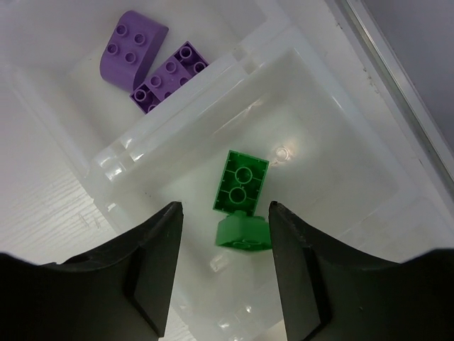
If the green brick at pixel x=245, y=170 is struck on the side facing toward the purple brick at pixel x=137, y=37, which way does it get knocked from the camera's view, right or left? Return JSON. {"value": "right"}
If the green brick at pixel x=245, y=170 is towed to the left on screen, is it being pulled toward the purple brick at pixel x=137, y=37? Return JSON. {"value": "yes"}
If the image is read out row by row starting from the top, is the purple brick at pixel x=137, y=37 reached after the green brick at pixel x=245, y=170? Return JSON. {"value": "no"}
